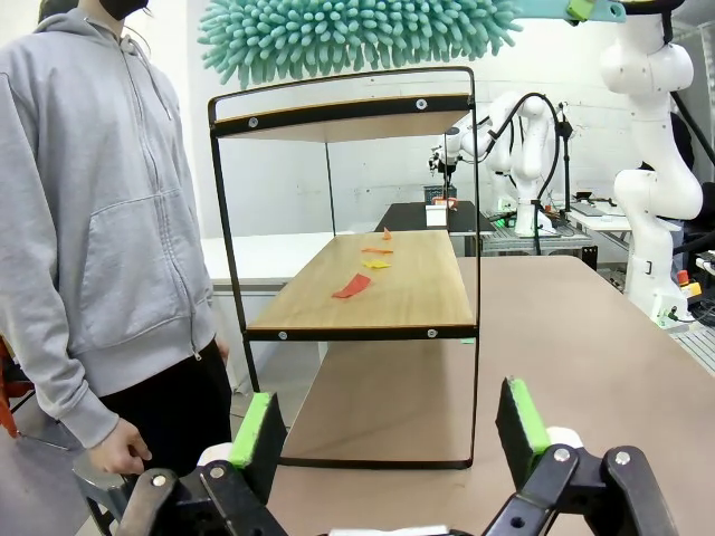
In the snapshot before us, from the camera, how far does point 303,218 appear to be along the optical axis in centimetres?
332.0

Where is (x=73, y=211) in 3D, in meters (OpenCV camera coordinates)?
(-0.371, -0.082, 0.432)

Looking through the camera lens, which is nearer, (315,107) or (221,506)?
(221,506)

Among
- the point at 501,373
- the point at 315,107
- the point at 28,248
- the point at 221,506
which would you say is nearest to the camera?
the point at 221,506

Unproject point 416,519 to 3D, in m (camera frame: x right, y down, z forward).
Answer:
(0.051, 0.215, 0.308)

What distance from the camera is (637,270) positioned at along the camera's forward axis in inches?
33.86

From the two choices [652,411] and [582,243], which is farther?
[582,243]

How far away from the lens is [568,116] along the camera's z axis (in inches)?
122.88

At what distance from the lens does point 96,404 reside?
1.362 feet

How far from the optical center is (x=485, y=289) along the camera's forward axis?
831 millimetres

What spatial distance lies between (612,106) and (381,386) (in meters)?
3.826

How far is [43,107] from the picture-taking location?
0.367 m

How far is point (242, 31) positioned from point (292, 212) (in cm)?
286.1

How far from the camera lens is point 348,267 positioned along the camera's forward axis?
502mm

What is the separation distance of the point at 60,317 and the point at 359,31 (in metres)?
0.455

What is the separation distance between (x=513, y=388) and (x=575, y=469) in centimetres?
4.1

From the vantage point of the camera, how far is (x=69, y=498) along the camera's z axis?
1.206 meters

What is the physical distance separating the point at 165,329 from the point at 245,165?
6.251 feet

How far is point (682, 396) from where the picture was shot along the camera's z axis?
0.396 m

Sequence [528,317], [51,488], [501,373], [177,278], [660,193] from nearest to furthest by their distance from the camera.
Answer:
[501,373]
[177,278]
[528,317]
[660,193]
[51,488]

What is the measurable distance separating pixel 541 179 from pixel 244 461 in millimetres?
2133

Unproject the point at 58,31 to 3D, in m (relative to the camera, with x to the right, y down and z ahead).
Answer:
(-0.436, -0.353, 0.391)

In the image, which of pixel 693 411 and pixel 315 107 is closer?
pixel 315 107
